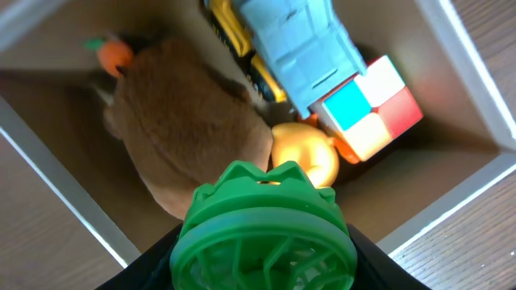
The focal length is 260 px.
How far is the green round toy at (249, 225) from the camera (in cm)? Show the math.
Physical size ≈ 4.5 cm
Edge pixels: (183, 225), (345, 225)
Size in pixels = 345 − 183 = 162 px
Depth = focal length × physical size ÷ size in pixels = 260 × 4.5 ÷ 162 = 7.2 cm
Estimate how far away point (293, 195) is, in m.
0.071
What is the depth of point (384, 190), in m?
0.169
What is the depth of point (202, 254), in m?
0.066
